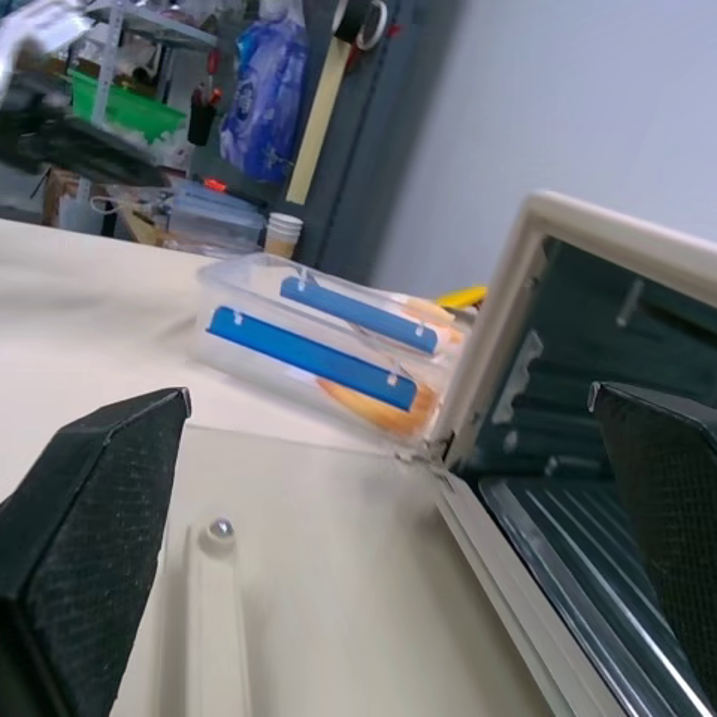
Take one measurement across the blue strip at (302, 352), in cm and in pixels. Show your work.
Physical size ≈ 14.9 cm
Edge pixels: (212, 317), (414, 397)
Size in pixels = √((414 - 212)² + (397 - 317)²) = 217 px
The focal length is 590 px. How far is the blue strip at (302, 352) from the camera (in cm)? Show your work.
Distance from the camera = focal length × physical size / size in pixels = 590 × 14.9 / 217 = 40.5 cm
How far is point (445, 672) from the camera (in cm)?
23.4
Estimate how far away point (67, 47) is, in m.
0.400
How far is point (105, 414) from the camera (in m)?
0.080
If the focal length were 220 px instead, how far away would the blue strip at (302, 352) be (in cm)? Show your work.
Distance from the camera = focal length × physical size / size in pixels = 220 × 14.9 / 217 = 15.1 cm
